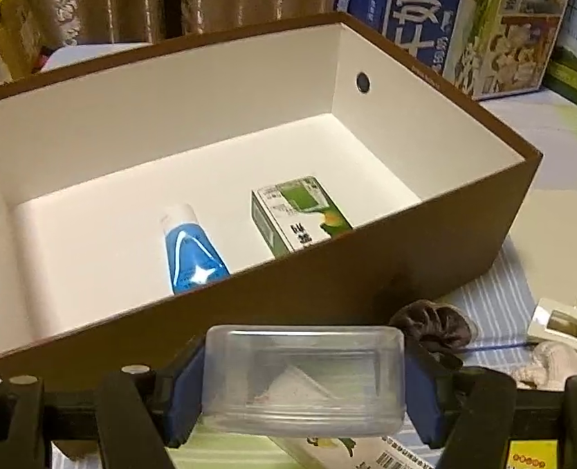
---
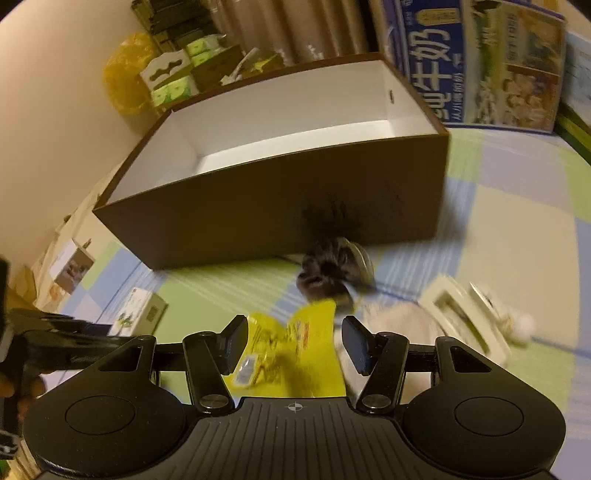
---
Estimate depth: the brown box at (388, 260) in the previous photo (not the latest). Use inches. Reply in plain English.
11 inches, roughly.

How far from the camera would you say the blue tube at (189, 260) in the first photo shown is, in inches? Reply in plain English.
Roughly 13 inches.

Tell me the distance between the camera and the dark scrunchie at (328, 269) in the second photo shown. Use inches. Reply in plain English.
9 inches, roughly.

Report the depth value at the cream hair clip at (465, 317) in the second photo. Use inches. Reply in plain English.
Around 7 inches.

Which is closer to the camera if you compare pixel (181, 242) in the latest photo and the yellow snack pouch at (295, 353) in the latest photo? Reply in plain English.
I'd say the yellow snack pouch at (295, 353) in the latest photo.

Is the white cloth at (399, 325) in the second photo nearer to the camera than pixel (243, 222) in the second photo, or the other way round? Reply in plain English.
The white cloth at (399, 325) in the second photo.

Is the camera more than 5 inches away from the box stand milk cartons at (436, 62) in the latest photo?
yes

